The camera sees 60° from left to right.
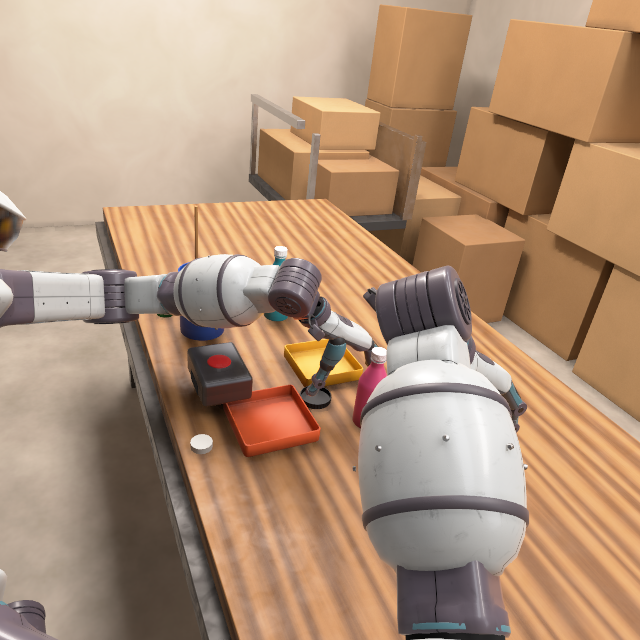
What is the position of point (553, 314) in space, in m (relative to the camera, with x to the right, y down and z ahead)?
(1.223, -0.029, 2.912)

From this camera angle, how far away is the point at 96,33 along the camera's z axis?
128.67 inches

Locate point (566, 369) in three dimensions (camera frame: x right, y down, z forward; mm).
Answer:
(1245, 250, 2808)

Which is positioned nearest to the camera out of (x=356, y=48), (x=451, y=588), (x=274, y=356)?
(x=451, y=588)

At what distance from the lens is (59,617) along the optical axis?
1469 millimetres

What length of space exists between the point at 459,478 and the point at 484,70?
14.104ft

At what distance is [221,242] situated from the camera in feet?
6.071

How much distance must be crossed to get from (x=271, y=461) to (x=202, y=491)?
0.136 metres

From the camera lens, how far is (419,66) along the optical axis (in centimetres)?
340.7

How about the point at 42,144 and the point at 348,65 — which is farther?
the point at 348,65

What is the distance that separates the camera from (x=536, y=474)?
3.431ft

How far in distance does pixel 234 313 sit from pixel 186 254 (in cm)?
79.3

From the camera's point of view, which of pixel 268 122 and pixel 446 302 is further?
pixel 268 122

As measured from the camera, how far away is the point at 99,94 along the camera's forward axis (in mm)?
3430

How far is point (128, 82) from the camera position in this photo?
346.3 cm

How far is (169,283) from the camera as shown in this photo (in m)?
1.111

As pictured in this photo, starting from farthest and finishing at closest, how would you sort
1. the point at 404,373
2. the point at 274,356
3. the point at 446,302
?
the point at 274,356, the point at 446,302, the point at 404,373

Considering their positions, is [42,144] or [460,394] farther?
[42,144]

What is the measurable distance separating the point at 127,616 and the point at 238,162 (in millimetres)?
3168

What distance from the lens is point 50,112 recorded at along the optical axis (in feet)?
11.057

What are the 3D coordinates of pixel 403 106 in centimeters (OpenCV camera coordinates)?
(52.5, -134.3, 349.7)

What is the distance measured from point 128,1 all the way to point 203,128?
839 millimetres

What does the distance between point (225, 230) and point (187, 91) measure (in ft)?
6.960
